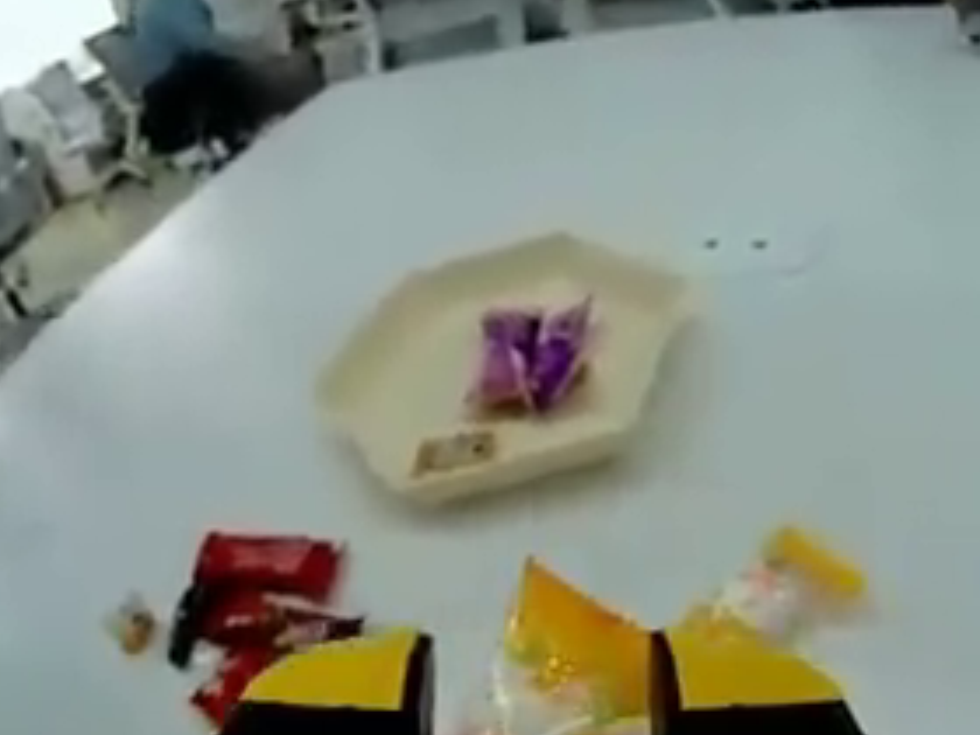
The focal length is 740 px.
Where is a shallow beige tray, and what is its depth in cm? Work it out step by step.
Pixel: (397, 386)
Opposite edges: (324, 412), (680, 323)
Apparent span = sqrt((680 - 324)**2 + (412 - 323)**2) = 367 px
Real span ~ 20.8 cm
Distance = focal length * real span / apparent span = 740 * 20.8 / 367 = 41.9 cm
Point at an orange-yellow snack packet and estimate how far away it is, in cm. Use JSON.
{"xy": [575, 656], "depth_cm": 12.4}
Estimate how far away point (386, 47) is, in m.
1.984
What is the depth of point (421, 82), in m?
1.050
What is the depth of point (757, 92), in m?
0.702
